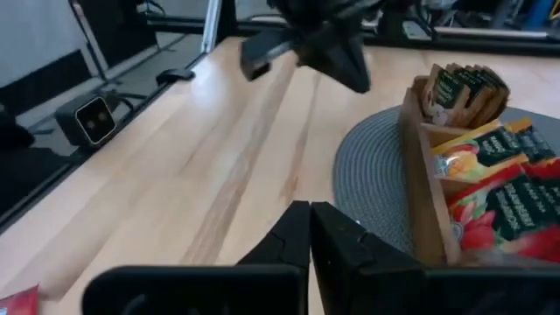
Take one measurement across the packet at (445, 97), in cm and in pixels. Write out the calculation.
Actual size ≈ 4.7 cm
Edges: (423, 90), (464, 104)
Size in pixels = √((464 - 423)² + (104 - 90)²) = 43 px
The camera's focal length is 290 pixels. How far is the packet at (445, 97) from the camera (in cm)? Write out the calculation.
Depth = focal length · actual size / size in pixels = 290 · 4.7 / 43 = 31.7 cm
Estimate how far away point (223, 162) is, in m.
0.311
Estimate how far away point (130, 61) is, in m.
2.523
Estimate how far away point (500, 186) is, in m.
0.196
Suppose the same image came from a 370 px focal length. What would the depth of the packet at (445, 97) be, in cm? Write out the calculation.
Depth = focal length · actual size / size in pixels = 370 · 4.7 / 43 = 40.4 cm
